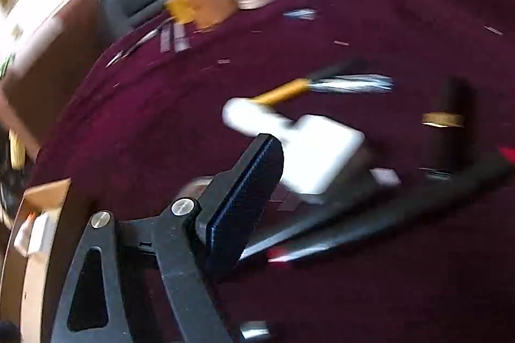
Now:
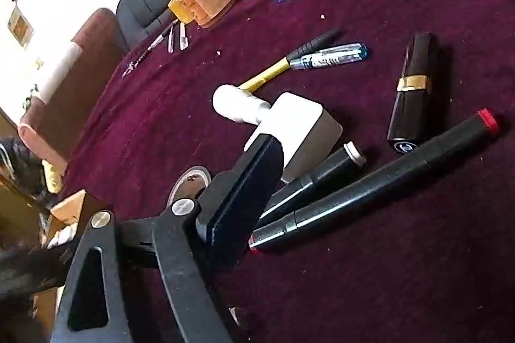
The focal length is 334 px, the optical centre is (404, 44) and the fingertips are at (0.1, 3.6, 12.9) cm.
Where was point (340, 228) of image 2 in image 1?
[370, 246]
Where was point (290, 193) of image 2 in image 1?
[322, 212]
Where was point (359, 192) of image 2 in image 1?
[390, 214]
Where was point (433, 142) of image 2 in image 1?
[462, 174]
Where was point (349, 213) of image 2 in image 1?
[380, 233]
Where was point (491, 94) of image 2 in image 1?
[511, 136]
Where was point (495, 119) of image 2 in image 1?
[514, 157]
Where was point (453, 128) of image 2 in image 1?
[479, 163]
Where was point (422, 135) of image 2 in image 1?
[453, 168]
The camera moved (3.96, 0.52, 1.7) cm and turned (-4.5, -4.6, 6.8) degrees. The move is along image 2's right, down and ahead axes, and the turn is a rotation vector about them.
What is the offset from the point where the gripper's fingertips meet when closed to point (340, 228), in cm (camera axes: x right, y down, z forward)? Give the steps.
In image 1: (370, 246)
Lens distortion: too large to triangulate
Estimated depth ~ 14.9 cm
Right of the camera ~ -3.2 cm
Down from the camera ~ 9.4 cm
Offset = (right, down, depth) - fingertips = (-3.2, 9.4, 14.9) - (0.1, 3.6, 12.9) = (-3.3, 5.8, 2.0) cm
Is that point where the fingertips would close? no
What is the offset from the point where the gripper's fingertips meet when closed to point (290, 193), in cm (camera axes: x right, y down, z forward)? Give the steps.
In image 1: (322, 212)
Lens distortion: too large to triangulate
Estimated depth ~ 16.0 cm
Right of the camera ~ -6.1 cm
Down from the camera ~ 8.0 cm
Offset = (right, down, depth) - fingertips = (-6.1, 8.0, 16.0) - (0.1, 3.6, 12.9) = (-6.2, 4.4, 3.1) cm
Is that point where the fingertips would close? no
